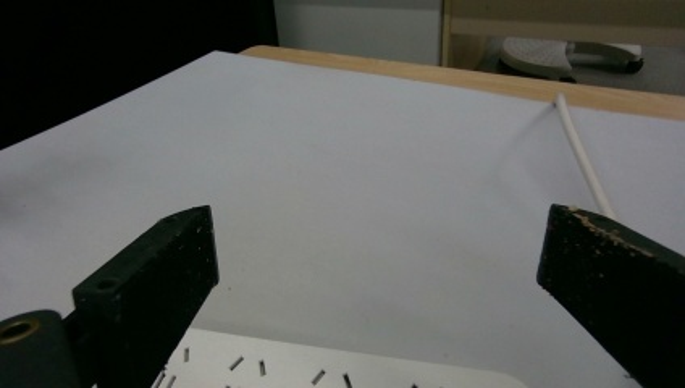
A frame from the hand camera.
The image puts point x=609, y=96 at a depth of 39.7 cm.
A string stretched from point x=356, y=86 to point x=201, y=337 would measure 36.6 cm.
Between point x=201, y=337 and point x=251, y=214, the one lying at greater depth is point x=251, y=214.
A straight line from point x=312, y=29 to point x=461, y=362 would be 156.0 cm long.
